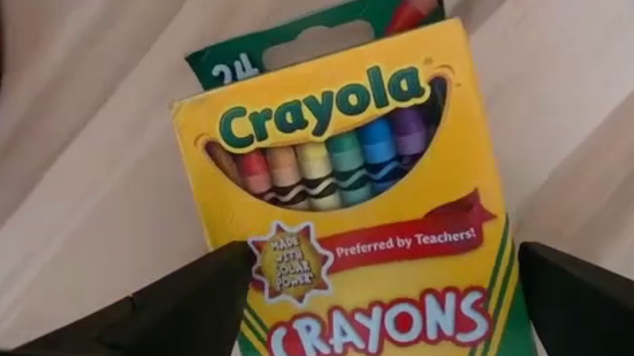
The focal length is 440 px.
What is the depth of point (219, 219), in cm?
10.5
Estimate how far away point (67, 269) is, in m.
0.14
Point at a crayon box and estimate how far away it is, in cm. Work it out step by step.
Pixel: (339, 160)
Opposite edges: (253, 273), (504, 210)
Apparent span = √((504 − 253)² + (273 − 210)²) = 259 px
True span ≈ 6.0 cm
Depth = focal length × true span / apparent span = 440 × 6.0 / 259 = 10.2 cm
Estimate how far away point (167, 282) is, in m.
0.08
